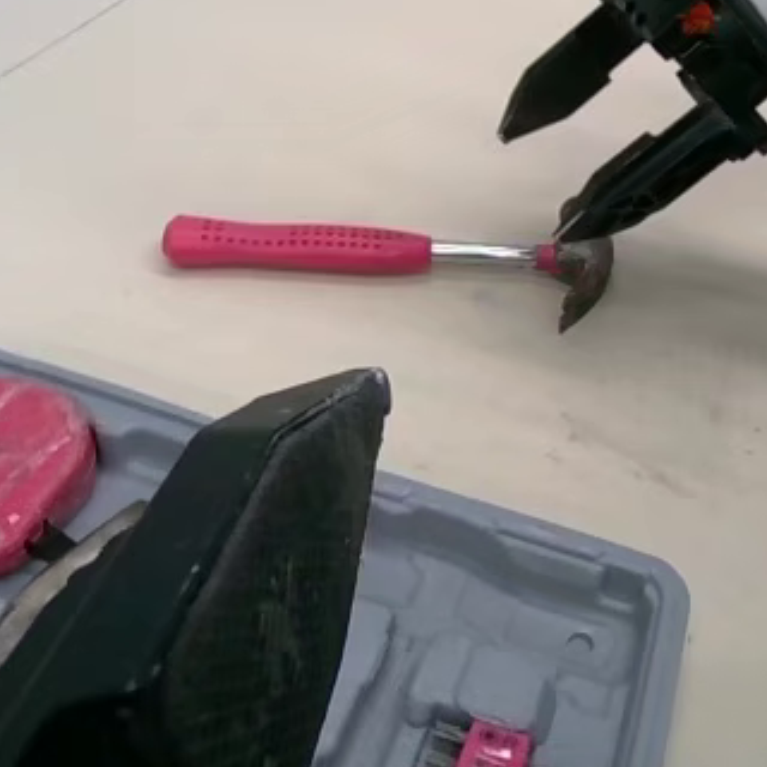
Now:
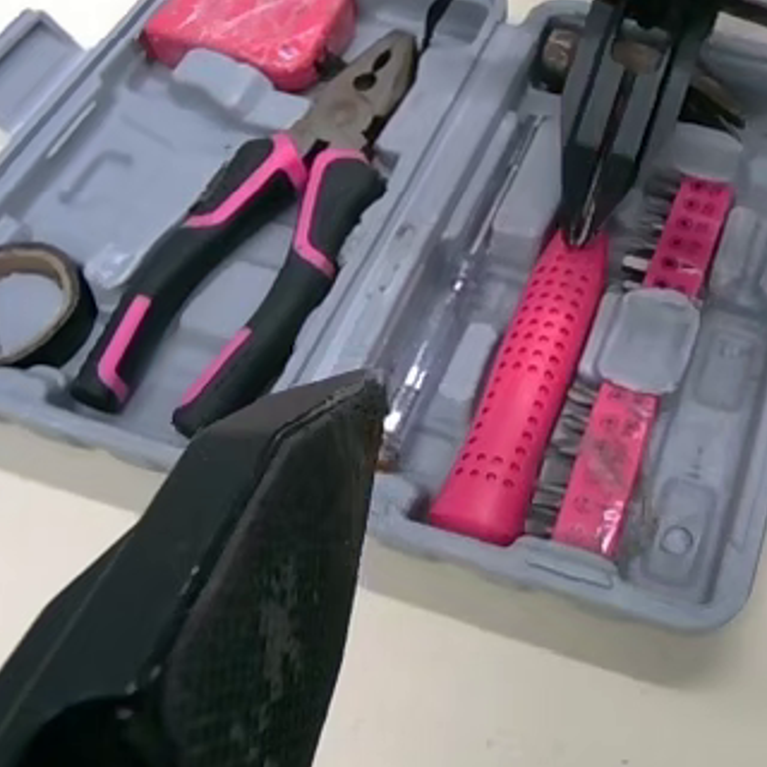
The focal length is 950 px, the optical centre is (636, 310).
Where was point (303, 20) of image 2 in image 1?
[20, 488]
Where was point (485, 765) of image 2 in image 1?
out of view
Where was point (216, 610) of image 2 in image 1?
on the gripper
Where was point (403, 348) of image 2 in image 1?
out of view
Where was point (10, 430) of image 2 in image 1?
out of view
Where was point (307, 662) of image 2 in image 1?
on the gripper
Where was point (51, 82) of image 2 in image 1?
out of view
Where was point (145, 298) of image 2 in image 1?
out of view
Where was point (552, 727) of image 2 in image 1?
out of view
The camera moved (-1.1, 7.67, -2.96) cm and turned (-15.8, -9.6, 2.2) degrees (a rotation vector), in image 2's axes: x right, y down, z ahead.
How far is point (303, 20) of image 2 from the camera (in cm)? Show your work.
Match in image 1: (20, 488)
Lens distortion: too large to triangulate
Estimated depth ≈ 31.8 cm
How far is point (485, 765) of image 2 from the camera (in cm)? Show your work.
Match in image 1: out of view, so can't triangulate
Estimated depth ≈ 21.5 cm
